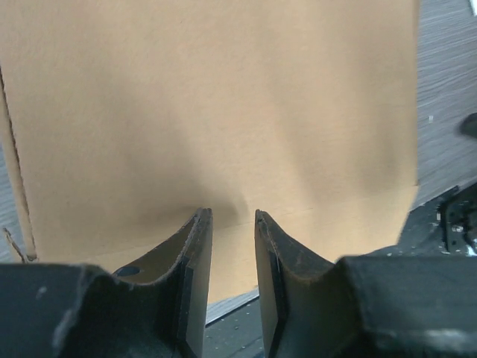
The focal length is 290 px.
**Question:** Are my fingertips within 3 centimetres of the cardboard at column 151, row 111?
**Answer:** no

